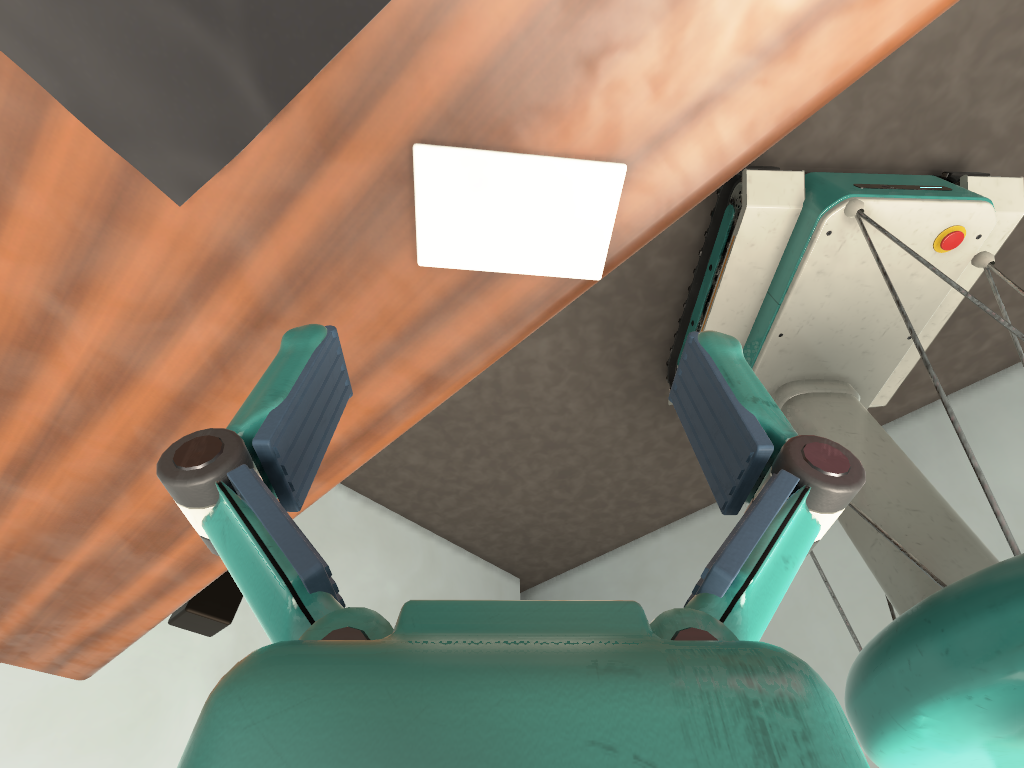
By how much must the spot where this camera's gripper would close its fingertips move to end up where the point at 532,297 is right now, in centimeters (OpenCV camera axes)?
(1.1, -4.3, 12.9)

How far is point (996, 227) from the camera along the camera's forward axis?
0.842m

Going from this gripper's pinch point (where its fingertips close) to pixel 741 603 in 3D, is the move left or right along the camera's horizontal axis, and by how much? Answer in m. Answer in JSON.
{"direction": "right", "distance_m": 0.037}

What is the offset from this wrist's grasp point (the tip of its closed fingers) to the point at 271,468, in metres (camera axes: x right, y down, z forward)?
(-0.051, 0.024, -0.038)

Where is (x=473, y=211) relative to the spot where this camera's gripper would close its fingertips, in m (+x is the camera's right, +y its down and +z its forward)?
(-0.019, -0.078, 0.093)

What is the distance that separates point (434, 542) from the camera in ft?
5.555

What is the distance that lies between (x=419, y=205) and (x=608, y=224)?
0.309 feet

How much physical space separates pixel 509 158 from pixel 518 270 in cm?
5.6

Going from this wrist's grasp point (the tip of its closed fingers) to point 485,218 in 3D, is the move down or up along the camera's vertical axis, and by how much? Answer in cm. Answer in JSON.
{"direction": "up", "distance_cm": 7.6}

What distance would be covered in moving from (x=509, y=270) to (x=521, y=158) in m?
0.056

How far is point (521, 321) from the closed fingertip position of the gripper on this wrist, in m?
0.142

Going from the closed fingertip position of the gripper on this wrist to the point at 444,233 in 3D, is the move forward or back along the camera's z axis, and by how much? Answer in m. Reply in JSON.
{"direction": "forward", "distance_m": 0.100}

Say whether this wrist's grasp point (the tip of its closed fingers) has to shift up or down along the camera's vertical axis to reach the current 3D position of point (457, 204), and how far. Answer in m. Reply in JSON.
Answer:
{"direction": "up", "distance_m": 0.081}

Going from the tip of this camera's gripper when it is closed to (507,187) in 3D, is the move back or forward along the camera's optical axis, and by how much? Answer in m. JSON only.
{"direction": "forward", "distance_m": 0.086}

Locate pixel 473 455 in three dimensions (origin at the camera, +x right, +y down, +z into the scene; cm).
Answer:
(-12.0, 22.2, 144.7)

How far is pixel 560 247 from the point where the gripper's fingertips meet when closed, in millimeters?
126

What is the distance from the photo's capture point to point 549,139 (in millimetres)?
213

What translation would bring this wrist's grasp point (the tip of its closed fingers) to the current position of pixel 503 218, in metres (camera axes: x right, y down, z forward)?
(-0.004, -0.076, 0.096)

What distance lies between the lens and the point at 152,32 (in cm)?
18.7

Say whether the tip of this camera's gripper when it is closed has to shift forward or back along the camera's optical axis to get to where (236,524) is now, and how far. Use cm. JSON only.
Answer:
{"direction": "back", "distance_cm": 5.3}
